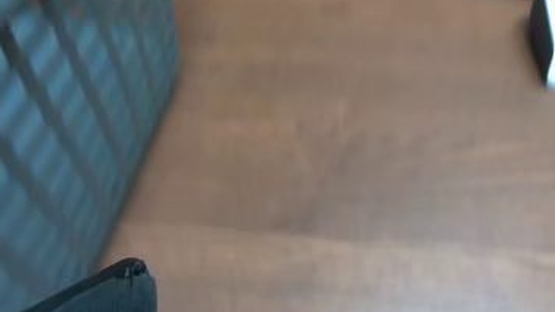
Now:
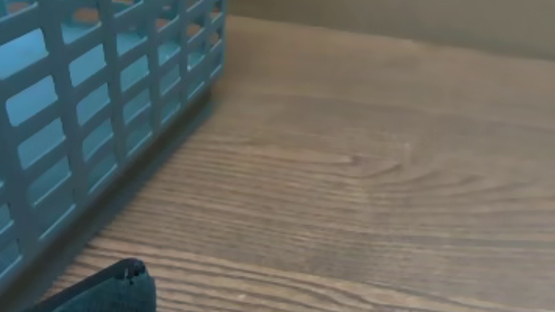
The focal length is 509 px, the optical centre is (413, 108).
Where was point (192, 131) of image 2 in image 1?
[164, 111]
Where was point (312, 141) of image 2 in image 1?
[264, 110]
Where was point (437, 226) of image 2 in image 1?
[363, 184]
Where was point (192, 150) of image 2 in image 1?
[168, 131]
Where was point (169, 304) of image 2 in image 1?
[180, 268]
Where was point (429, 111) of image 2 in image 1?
[358, 66]
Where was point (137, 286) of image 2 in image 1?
on the gripper
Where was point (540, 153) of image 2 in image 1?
[446, 104]
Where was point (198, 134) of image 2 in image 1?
[170, 114]
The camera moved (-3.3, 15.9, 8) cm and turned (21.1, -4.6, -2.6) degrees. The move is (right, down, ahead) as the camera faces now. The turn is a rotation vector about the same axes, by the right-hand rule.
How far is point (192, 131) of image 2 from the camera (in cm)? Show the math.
In image 1: (164, 111)
Lens distortion: small
With the camera's turn undone = (164, 111) rotated by (-21.1, 4.6, 2.6) degrees = (194, 293)
Disparity in y = 293 - 131 = 162 px
Pixels from centre = 293 - 108 = 185 px
Depth = (focal length * move down - pixels from centre * move ahead) / disparity = (509 * 15.9 - 185 * 8) / 162 = (8093.1 - 1480) / 162 = 6613.1 / 162 = 40.8 cm
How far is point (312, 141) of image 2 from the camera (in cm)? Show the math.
In image 1: (264, 110)
Lens distortion: small
With the camera's turn undone = (264, 110) rotated by (-21.1, 4.6, 2.6) degrees = (295, 298)
Disparity in y = 298 - 141 = 157 px
Pixels from centre = 298 - 108 = 190 px
Depth = (focal length * move down - pixels from centre * move ahead) / disparity = (509 * 15.9 - 190 * 8) / 157 = (8093.1 - 1520) / 157 = 6573.1 / 157 = 41.9 cm
